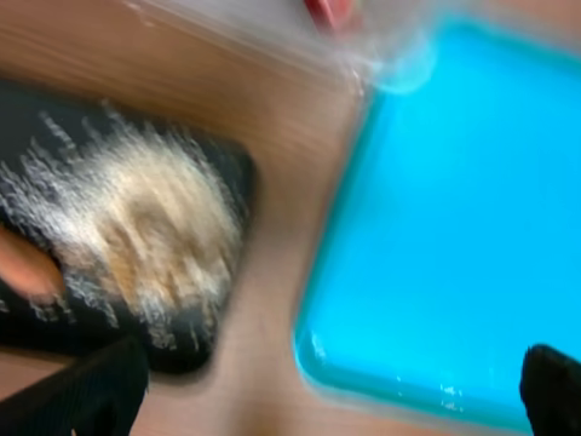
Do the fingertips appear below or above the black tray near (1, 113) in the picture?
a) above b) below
b
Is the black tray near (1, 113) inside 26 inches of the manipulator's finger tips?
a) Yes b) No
a
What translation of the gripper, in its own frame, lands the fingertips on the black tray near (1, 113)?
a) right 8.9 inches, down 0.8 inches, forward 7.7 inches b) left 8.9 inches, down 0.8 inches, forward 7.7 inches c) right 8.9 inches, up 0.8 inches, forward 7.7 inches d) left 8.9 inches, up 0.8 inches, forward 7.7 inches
d
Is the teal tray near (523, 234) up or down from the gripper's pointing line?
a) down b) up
a
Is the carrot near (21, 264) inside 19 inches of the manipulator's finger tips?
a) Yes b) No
a
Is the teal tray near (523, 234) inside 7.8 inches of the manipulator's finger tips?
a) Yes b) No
b
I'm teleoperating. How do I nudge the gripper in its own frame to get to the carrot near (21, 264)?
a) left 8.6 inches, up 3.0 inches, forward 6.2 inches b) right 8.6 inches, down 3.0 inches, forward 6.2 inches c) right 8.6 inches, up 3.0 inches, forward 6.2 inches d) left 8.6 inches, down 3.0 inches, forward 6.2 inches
d
